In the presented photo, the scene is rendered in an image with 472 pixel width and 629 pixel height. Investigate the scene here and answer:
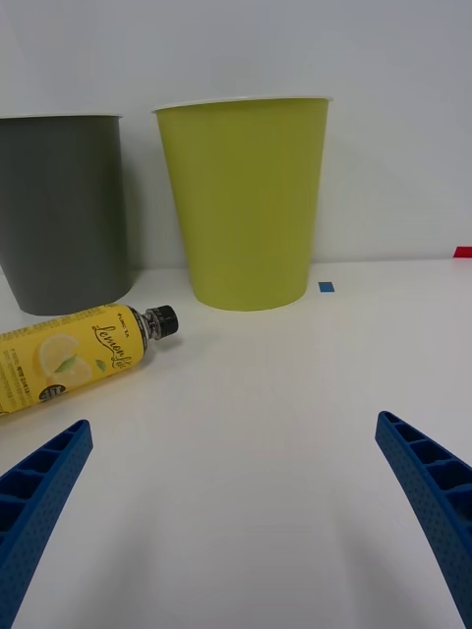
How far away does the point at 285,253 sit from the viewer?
0.453m

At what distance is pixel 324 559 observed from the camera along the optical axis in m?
0.198

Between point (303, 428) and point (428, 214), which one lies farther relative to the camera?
point (428, 214)

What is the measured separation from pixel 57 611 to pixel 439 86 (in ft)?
2.169

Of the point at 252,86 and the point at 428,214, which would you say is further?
the point at 428,214

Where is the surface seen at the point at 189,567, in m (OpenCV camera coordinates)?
(-0.024, 0.131, 0.198)

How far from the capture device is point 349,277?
564 millimetres

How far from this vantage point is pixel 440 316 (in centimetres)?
43.5

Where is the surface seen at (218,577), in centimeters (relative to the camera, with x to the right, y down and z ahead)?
(-0.8, 13.3, 19.3)

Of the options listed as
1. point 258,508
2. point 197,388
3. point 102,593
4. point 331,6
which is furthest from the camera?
point 331,6

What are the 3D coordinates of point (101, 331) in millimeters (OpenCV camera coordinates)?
(-114, 14, 331)

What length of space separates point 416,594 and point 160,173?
56.3cm

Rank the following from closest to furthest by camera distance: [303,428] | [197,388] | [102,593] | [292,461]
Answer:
[102,593]
[292,461]
[303,428]
[197,388]

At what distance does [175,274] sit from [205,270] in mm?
156

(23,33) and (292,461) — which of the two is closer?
(292,461)

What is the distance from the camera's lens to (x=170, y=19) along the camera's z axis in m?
0.487

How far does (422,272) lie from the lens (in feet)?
1.851

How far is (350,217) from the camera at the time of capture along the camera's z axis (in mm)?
598

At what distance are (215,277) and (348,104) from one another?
1.012 feet

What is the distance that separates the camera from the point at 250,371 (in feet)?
1.175

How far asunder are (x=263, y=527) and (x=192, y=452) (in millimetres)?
74

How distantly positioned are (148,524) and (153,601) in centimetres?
4.3

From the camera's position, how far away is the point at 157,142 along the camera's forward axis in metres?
0.558
